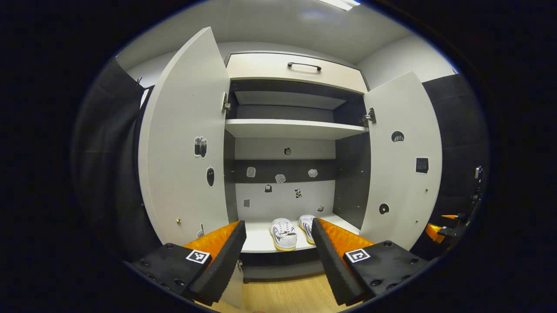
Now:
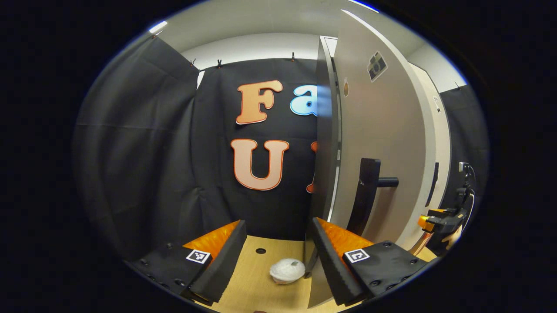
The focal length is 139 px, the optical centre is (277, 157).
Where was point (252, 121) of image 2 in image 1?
hidden
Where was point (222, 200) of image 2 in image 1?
hidden
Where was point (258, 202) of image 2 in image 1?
hidden
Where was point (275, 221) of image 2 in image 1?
hidden
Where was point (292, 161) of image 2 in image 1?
hidden
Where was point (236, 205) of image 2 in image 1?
hidden
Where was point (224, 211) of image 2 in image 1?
hidden
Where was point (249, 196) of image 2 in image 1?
hidden
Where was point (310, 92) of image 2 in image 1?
hidden
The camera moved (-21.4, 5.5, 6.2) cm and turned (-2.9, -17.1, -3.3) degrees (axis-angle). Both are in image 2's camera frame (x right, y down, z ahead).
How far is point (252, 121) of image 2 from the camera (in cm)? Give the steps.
Same point in image 1: hidden, so can't triangulate
Depth ~ 75.4 cm
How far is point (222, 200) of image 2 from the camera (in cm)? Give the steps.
Same point in image 1: hidden, so can't triangulate
Depth ~ 81.2 cm
